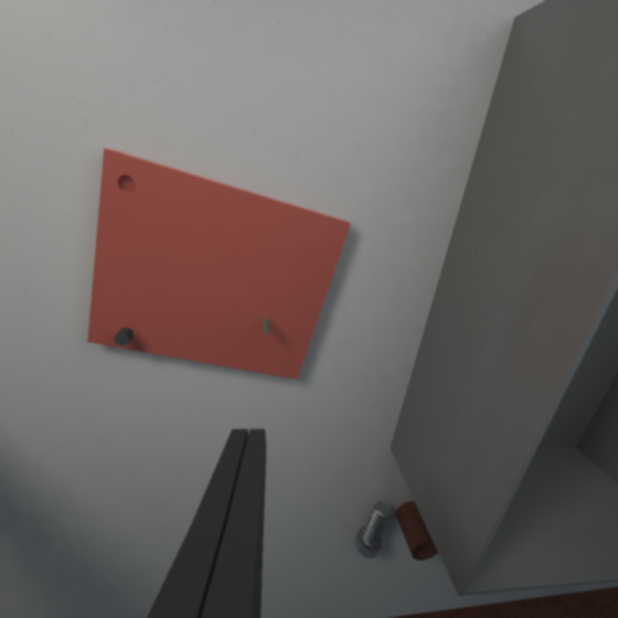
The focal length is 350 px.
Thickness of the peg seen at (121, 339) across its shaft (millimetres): 11
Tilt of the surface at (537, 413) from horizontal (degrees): 90
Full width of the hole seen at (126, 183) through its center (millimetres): 11
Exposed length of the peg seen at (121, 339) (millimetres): 11
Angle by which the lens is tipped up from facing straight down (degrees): 25
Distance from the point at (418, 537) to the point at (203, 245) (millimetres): 388
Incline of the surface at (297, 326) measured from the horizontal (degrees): 0
